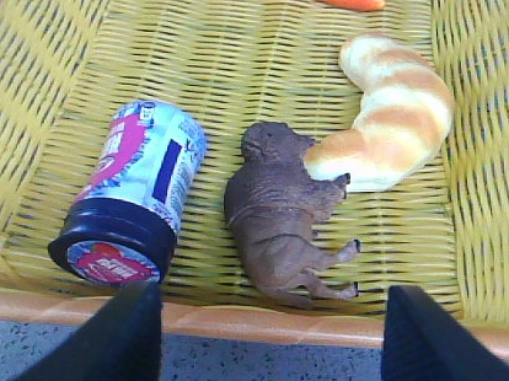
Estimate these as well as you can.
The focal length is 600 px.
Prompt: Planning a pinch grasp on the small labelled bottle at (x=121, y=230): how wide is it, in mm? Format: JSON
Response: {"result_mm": 42}

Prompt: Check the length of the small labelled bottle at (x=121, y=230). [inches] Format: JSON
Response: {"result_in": 3.4}

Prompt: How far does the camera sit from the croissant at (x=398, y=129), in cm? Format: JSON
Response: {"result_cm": 30.3}

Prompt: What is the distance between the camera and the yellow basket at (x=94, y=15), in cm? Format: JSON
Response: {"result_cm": 37.5}

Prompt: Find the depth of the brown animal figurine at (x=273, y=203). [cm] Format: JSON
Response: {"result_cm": 28.2}

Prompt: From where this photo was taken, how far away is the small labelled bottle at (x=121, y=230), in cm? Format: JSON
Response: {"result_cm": 24.3}

